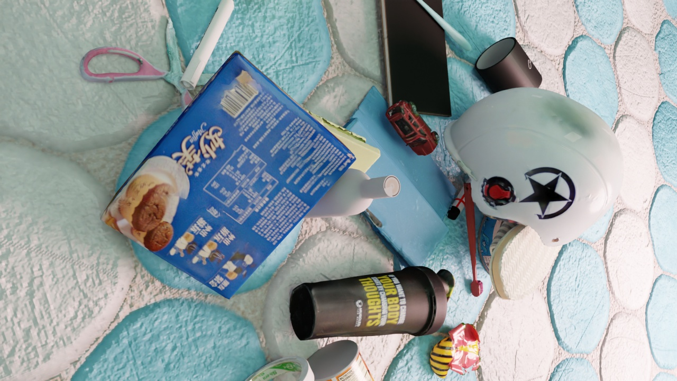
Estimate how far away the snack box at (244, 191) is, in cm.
49.7
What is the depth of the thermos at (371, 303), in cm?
63.9
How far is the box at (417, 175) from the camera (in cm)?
70.4
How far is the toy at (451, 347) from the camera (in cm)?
74.9
